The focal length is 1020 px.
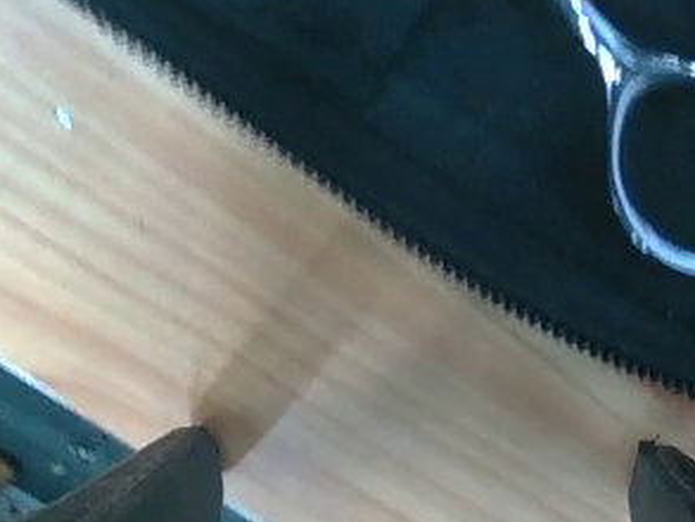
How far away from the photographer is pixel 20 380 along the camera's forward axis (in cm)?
16.0

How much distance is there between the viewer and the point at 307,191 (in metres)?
0.134

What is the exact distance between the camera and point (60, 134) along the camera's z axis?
0.135m

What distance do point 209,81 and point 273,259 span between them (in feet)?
0.081

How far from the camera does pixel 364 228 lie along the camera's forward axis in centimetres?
13.5

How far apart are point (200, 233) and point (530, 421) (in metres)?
0.053

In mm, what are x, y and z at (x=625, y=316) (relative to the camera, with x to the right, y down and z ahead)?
(38, 8, 134)

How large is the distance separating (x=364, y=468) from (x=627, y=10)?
75 millimetres

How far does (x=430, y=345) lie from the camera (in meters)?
0.141

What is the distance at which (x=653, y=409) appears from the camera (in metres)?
0.141

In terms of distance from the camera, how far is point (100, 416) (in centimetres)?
15.3

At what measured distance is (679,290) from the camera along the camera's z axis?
13.3 centimetres

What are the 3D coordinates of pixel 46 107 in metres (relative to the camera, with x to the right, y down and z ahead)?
(-0.037, -0.019, 0.134)

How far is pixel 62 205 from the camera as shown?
5.47 inches

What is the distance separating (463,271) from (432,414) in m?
0.023

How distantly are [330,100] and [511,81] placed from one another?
0.073ft

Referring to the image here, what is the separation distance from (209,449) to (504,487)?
0.044 meters

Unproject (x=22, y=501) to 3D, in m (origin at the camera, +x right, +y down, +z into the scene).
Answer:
(-0.052, 0.040, 0.170)
